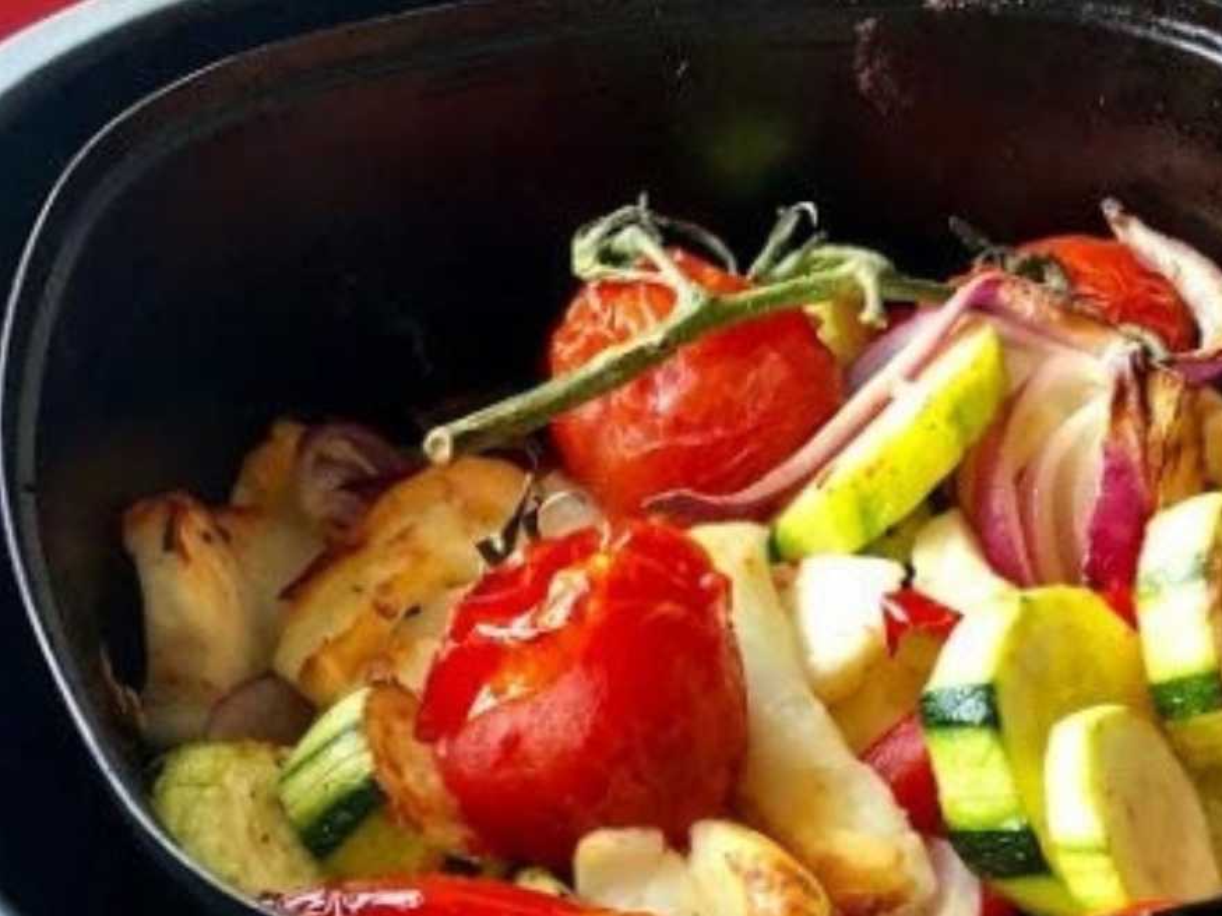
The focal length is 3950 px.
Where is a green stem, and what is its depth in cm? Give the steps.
Position in the image: (654, 352)
Endpoints: (428, 443), (946, 286)
Apparent span = √((946 - 428)² + (443 - 286)²) = 541 px
Actual span ≈ 8.5 cm
Distance from the camera = focal length · actual span / apparent span = 3950 · 8.5 / 541 = 62.1 cm
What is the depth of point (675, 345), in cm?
62.1
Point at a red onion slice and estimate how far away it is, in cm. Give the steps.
Position in the image: (842, 420)
Endpoints: (679, 521), (1004, 279)
Apparent span = √((1004 - 679)² + (521 - 279)²) = 405 px
Actual span ≈ 6.4 cm
Distance from the camera = focal length · actual span / apparent span = 3950 · 6.4 / 405 = 62.4 cm
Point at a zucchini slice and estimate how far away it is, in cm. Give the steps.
Position in the image: (1016, 728)
Endpoints: (989, 874), (1049, 589)
Apparent span = √((1049 - 989)² + (874 - 589)²) = 291 px
Actual span ≈ 4.2 cm
Distance from the camera = focal length · actual span / apparent span = 3950 · 4.2 / 291 = 57.0 cm
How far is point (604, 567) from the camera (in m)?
0.561
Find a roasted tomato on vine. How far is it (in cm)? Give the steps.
Position in the image: (588, 693)
Endpoints: (471, 827), (705, 555)
Apparent span = √((705 - 471)² + (827 - 555)²) = 359 px
Actual span ≈ 5.1 cm
Distance from the camera = focal length · actual span / apparent span = 3950 · 5.1 / 359 = 56.1 cm
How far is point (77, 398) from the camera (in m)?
0.603
